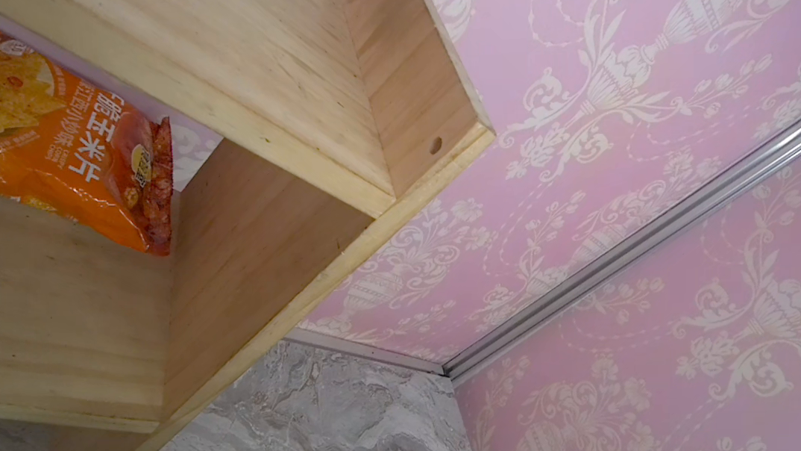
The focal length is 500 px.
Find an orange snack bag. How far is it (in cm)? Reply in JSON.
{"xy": [32, 142], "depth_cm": 30.2}
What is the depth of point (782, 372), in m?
0.704
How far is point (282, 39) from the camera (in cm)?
23.2
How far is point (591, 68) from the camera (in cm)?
57.4
